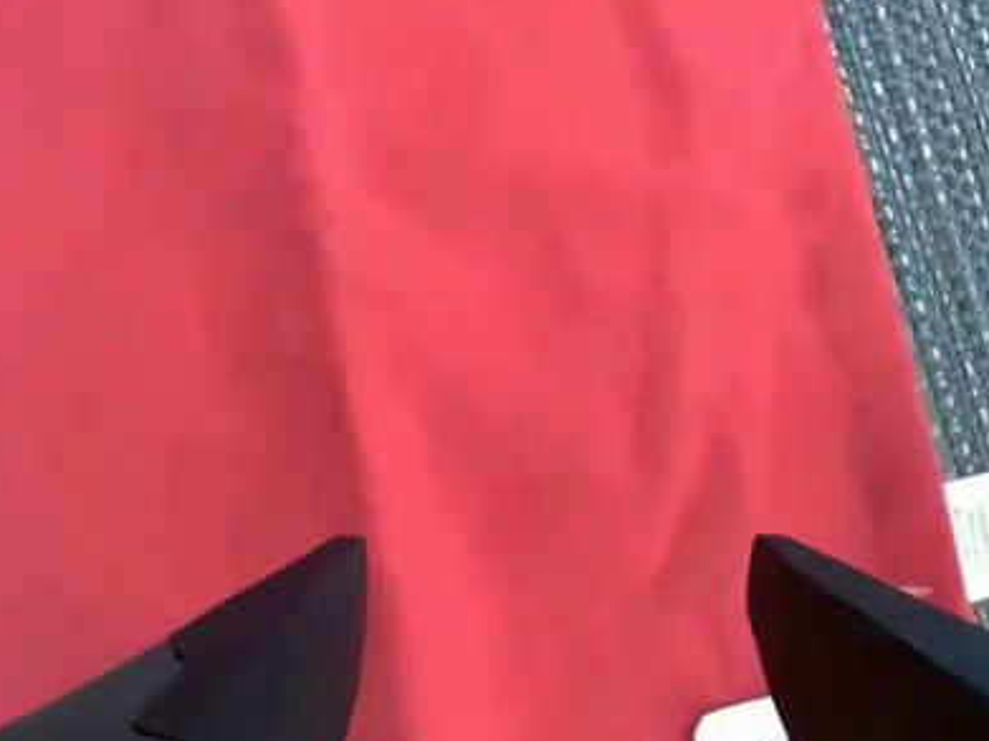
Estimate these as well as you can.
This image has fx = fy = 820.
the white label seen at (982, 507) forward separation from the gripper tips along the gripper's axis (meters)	0.066
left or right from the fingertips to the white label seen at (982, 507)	right
